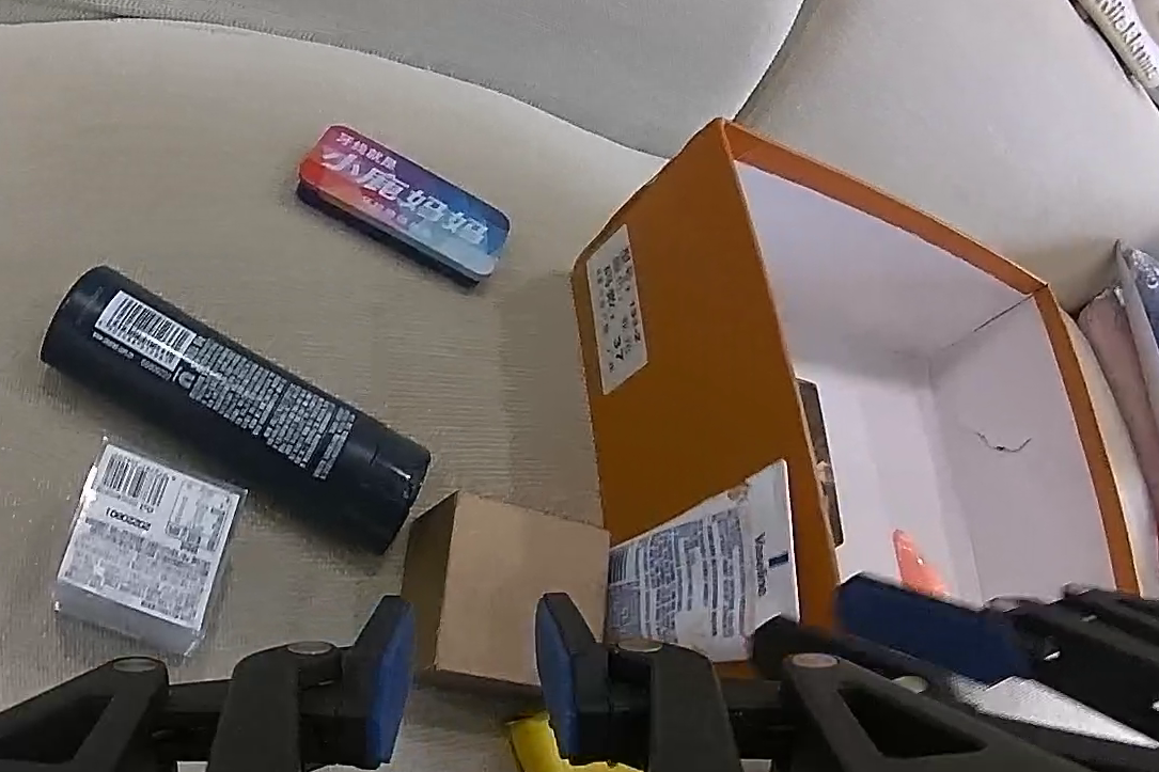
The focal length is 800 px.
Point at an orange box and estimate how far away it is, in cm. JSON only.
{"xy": [761, 268], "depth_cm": 24.3}
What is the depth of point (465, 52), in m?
0.428
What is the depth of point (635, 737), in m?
0.102
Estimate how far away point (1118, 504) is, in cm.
32.3
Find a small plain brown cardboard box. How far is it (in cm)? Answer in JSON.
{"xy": [482, 562], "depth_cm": 23.7}
